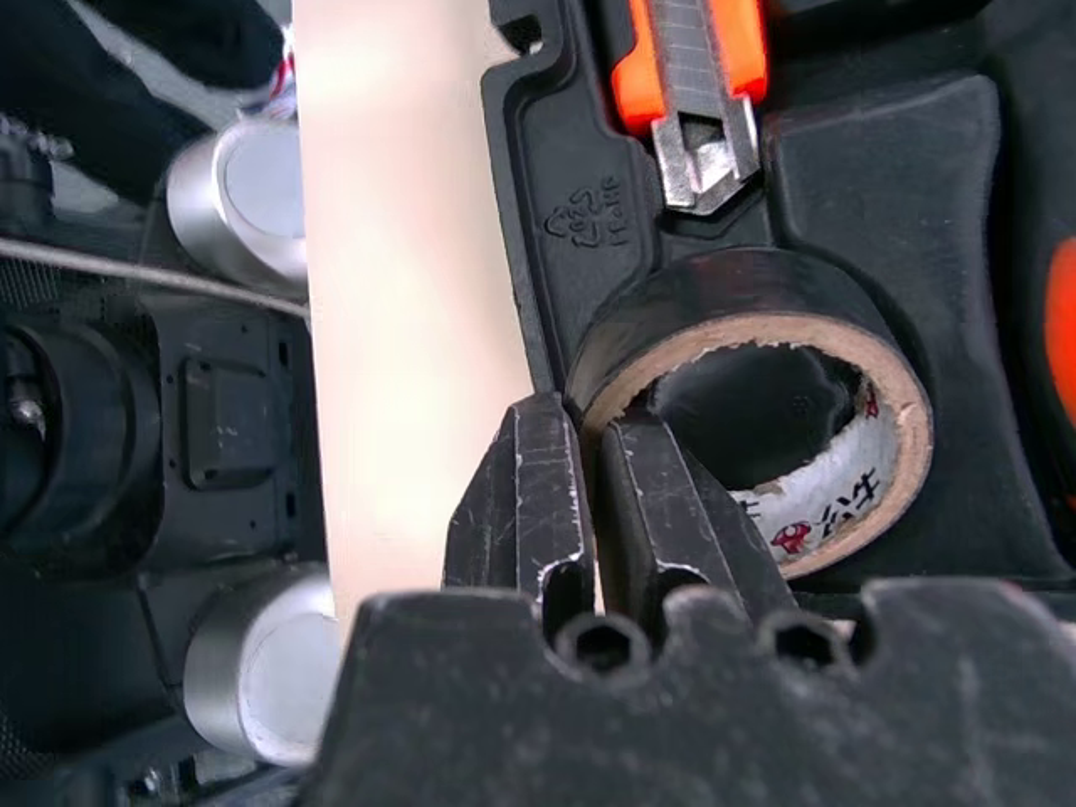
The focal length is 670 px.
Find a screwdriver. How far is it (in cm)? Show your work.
Position in the image: (690, 83)
Edge pixels: (617, 107), (752, 107)
Apparent span = 752 - 617 = 135 px
Real span ≈ 2.3 cm
Distance from the camera = focal length * real span / apparent span = 670 * 2.3 / 135 = 11.4 cm
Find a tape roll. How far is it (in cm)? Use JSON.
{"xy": [730, 301], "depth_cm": 8.3}
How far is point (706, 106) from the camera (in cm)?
11.5
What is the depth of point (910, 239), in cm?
10.1
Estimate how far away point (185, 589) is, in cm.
30.9
